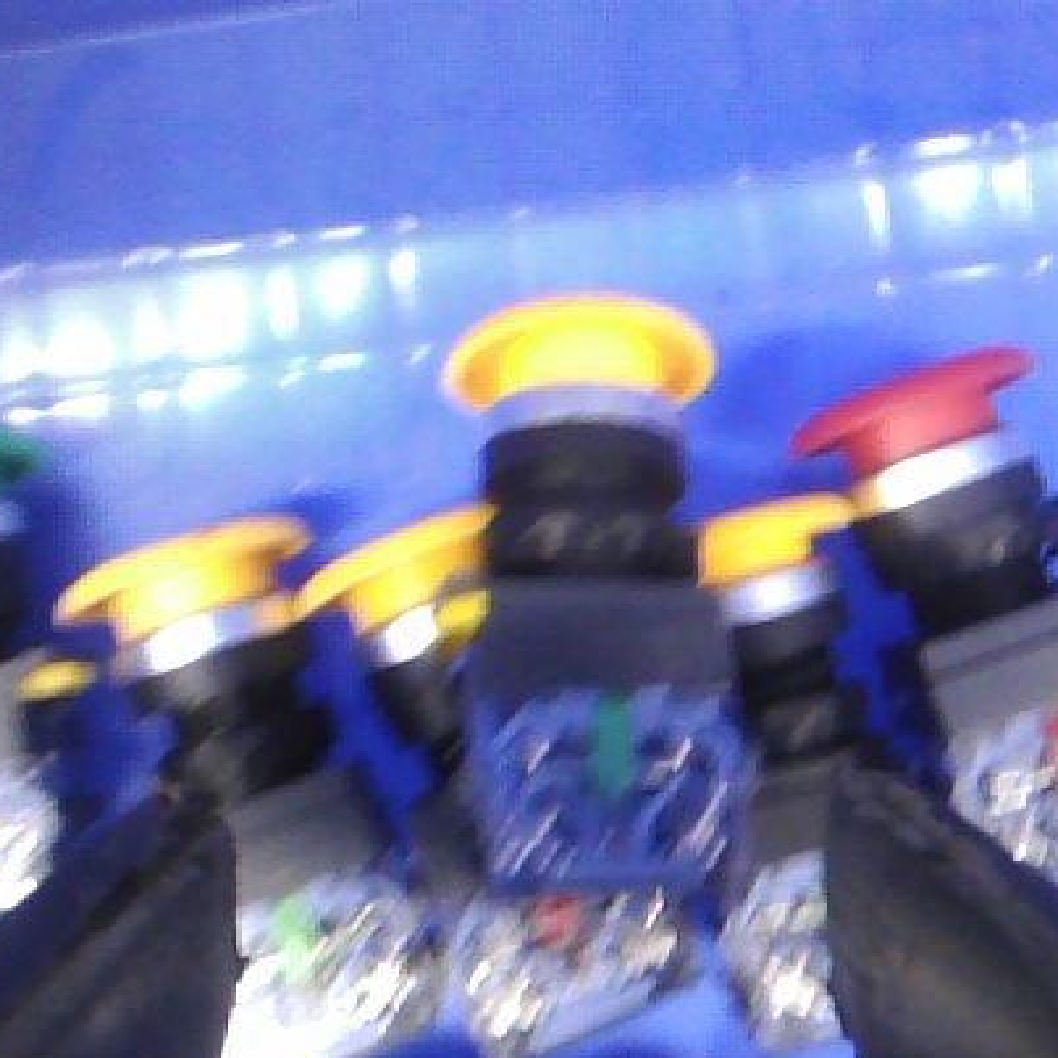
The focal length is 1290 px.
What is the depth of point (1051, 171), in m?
0.224
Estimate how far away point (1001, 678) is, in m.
0.185
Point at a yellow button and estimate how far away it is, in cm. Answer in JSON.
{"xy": [757, 539], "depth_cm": 18.5}
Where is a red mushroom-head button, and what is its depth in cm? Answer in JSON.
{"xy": [925, 408], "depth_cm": 19.0}
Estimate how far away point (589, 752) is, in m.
0.157
